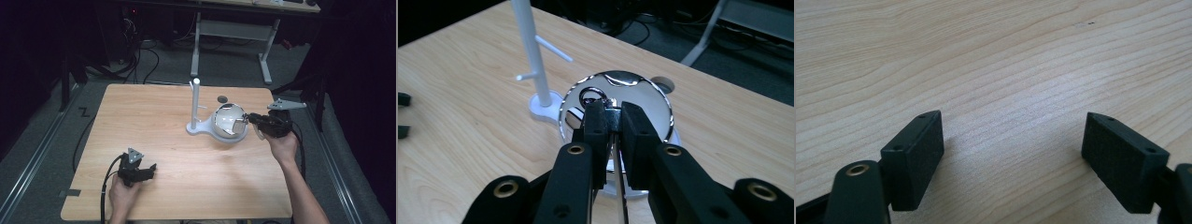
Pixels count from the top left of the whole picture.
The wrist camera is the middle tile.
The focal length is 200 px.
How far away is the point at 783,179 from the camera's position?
0.28m

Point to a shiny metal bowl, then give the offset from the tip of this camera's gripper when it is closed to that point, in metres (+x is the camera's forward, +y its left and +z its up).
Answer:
(640, 95), offset (0.146, -0.048, 0.027)

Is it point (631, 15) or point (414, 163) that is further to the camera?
point (631, 15)

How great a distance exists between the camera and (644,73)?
416 mm

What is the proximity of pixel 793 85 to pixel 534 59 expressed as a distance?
1.78 metres

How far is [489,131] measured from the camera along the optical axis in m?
0.33

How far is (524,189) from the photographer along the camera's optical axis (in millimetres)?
58

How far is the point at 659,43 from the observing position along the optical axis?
1.65 meters

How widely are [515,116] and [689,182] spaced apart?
0.33 meters

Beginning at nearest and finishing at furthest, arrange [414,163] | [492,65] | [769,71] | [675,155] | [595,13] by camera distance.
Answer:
[675,155] < [414,163] < [492,65] < [769,71] < [595,13]

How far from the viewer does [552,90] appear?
38.6 cm

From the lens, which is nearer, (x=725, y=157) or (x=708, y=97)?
(x=725, y=157)

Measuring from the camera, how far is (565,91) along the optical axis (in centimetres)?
38.5

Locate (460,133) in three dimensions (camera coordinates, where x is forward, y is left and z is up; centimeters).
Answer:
(32.6, 21.9, -3.6)

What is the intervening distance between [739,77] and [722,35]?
526 mm

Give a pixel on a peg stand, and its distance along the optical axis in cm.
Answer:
(532, 56), 26.5 cm

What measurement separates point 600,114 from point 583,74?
0.33 m

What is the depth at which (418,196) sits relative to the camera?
0.872ft

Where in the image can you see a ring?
(599, 95)

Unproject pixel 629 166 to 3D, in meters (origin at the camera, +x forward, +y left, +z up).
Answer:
(0.084, -0.014, -0.023)
